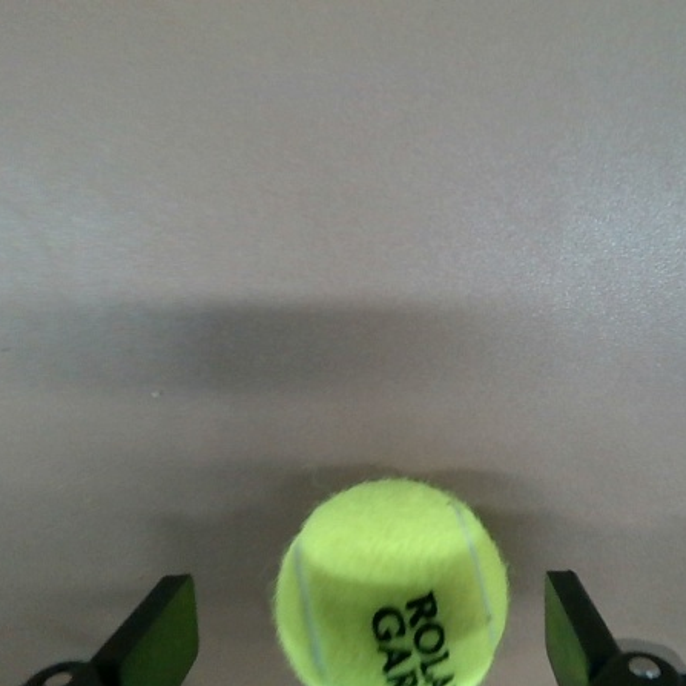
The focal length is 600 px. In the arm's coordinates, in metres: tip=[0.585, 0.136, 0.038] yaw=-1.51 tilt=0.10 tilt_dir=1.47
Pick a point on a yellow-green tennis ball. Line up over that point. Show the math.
Yellow-green tennis ball: pixel (392, 599)
Going straight down, the gripper lands at: (370, 586)
Error right in the image ≈ 0.007 m
Error up in the image ≈ 0.007 m, after correcting for the viewing angle (in raw pixels, the point is below the landing spot)
Image right, in the arm's axes = (cos(yaw), sin(yaw)) = (cos(-1.51), sin(-1.51)) = (0.061, -0.998)
Image up, in the arm's axes = (-sin(yaw), cos(yaw)) = (0.998, 0.061)
Move = error right × image right + error up × image up = 0.007 × (0.061, -0.998) + 0.007 × (0.998, 0.061) = (0.007, -0.007) m
Goal = tip + move = (0.585, 0.136) + (0.007, -0.007) = (0.592, 0.129) m
Distance to move = √(0.007² + (-0.007)²) = 0.010 m
Lined up already (within 0.02 m)? 0.010 < 0.02, so yes
